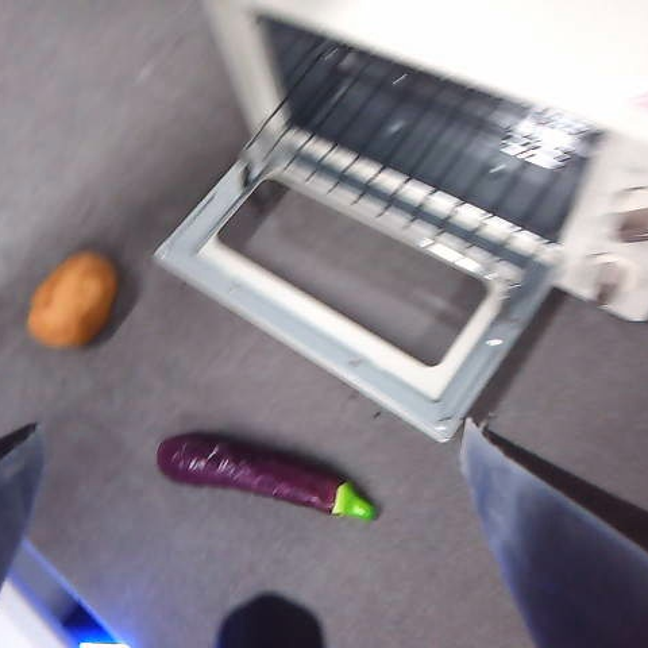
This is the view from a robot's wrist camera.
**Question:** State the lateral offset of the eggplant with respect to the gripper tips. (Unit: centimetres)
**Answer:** left by 0.3 centimeters

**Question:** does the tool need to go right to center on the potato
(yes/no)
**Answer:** no

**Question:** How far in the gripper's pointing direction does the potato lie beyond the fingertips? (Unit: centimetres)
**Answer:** 40.3 centimeters

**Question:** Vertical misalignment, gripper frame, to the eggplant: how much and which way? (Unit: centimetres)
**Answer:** down by 19.3 centimeters

